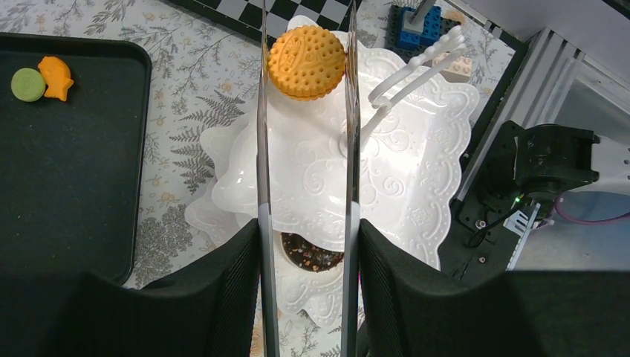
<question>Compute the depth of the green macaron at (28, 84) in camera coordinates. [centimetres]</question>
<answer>42.7 cm</answer>
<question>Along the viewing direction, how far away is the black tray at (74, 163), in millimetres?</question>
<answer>430 mm</answer>
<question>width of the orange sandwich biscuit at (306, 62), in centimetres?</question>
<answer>4.5 cm</answer>
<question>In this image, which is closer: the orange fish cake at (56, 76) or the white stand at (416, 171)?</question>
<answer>The white stand</answer>
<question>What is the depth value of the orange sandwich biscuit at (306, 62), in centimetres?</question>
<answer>17.9 cm</answer>
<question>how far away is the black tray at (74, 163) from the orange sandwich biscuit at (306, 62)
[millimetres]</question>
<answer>411 mm</answer>
